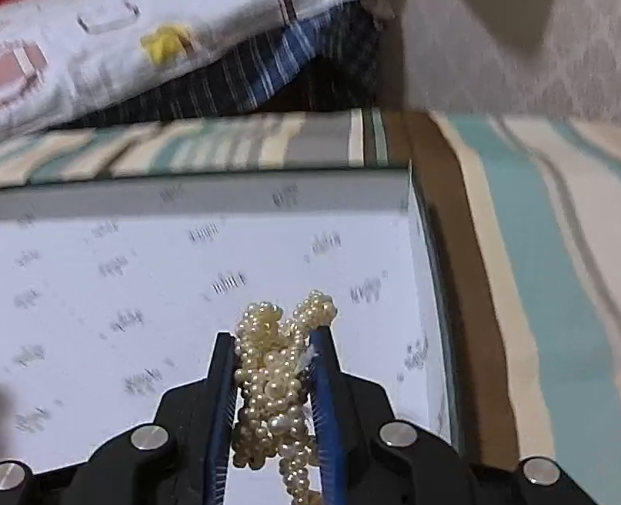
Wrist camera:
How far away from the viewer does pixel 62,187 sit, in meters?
0.295 meters
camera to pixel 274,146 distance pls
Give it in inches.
13.7 inches
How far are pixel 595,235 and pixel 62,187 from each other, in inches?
14.0 inches
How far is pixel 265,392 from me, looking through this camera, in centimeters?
11.1 centimeters
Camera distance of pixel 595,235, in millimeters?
258 millimeters
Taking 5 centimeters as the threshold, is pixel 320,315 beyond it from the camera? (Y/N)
Y
